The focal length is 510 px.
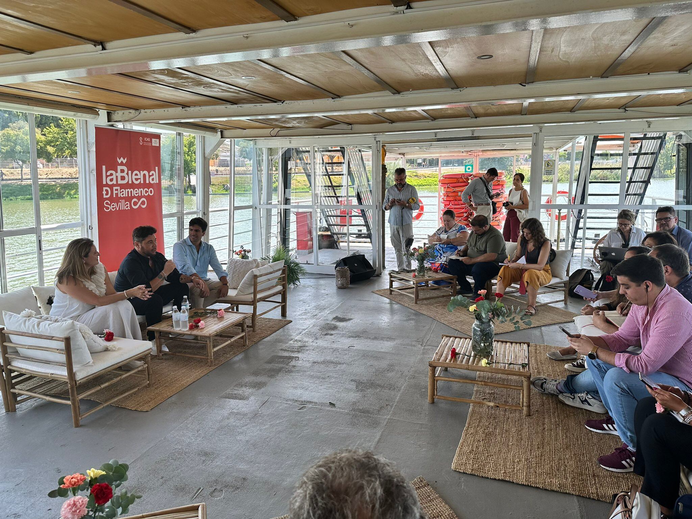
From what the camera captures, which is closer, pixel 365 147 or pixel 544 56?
pixel 544 56

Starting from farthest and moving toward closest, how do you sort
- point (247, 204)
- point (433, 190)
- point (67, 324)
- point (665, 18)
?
point (433, 190)
point (247, 204)
point (67, 324)
point (665, 18)

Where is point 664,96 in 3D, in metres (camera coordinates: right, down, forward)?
(3.96, -2.02, 6.35)

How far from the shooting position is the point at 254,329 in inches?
238

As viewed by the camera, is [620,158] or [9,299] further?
[620,158]

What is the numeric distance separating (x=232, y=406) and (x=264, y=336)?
72.3 inches

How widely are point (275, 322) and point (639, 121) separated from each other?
6.37 metres

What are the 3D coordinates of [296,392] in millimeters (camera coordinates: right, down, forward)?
(-417, 1120, 4312)

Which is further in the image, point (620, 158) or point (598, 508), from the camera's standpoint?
point (620, 158)

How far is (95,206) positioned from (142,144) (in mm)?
1217

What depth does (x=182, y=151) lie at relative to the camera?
27.3 feet

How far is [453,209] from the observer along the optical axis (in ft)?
48.9

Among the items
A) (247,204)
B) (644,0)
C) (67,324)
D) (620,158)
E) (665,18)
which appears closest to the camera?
(644,0)

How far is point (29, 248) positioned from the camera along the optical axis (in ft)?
19.8

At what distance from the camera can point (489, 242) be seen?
750cm

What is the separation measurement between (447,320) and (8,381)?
15.2 feet

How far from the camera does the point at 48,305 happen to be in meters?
4.88

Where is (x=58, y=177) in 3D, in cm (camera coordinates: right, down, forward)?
(-358, -102, 637)

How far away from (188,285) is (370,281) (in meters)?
3.80

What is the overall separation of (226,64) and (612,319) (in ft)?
13.0

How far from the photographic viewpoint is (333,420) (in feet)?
12.5

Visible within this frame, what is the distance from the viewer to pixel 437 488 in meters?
2.95

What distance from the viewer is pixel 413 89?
5.24m
